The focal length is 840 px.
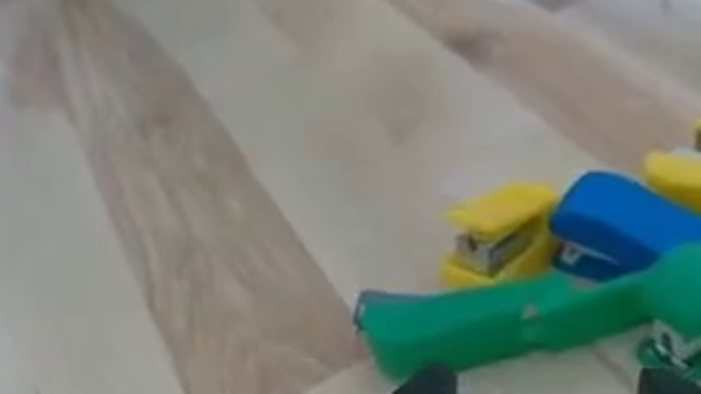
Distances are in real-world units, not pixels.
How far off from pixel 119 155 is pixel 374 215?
0.357ft

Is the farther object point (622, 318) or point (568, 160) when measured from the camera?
point (568, 160)

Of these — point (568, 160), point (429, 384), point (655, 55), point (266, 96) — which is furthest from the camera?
point (266, 96)

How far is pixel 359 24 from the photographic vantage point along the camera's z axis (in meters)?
0.353

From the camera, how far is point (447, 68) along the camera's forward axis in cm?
30.9

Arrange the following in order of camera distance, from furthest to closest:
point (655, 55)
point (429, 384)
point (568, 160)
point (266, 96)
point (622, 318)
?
point (266, 96), point (655, 55), point (568, 160), point (622, 318), point (429, 384)

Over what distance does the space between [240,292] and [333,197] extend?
0.044m

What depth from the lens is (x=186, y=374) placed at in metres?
0.218

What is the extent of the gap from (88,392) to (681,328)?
14.7 cm

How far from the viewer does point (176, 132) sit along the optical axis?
317 mm

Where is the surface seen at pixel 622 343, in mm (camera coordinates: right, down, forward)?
(64, 34, 189)

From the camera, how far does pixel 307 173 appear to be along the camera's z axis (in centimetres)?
27.6

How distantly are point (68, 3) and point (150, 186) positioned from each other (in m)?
0.189

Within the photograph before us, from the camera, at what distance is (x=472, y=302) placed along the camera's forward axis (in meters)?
0.189

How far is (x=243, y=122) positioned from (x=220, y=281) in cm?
8.4

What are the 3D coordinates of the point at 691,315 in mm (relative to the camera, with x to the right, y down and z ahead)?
(70, 24, 163)

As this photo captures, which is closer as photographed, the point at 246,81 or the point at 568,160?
the point at 568,160

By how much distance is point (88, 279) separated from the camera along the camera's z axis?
0.259 metres

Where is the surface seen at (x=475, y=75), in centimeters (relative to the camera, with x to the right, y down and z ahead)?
(4.5, -4.3, 29.9)

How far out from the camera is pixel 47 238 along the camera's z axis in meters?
0.281

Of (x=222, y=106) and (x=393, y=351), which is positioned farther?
(x=222, y=106)

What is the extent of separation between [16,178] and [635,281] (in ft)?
0.739

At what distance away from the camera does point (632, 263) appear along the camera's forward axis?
0.632 feet
